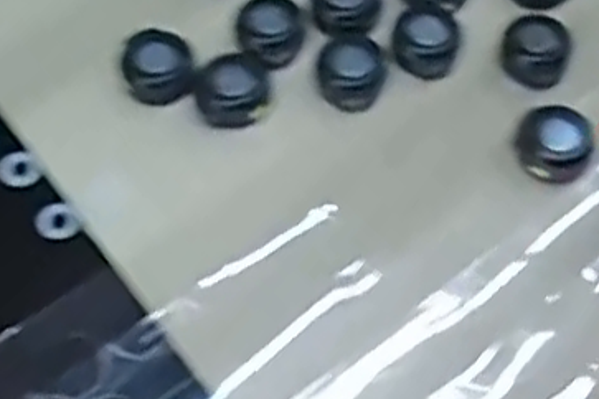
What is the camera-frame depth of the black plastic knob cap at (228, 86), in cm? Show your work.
Edges: (194, 91), (270, 91)
Real span across the view: about 3.0 cm
Span in the image = 270 - 194 = 76 px
Focal length: about 1020 px
Distance from the camera = focal length * real span / span in the image = 1020 * 3.0 / 76 = 40.3 cm
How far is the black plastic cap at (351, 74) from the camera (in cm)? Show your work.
Edges: (351, 35), (351, 113)
Real span across the view: about 3.1 cm
Span in the image = 113 - 35 = 78 px
Distance from the camera = focal length * real span / span in the image = 1020 * 3.1 / 78 = 40.5 cm
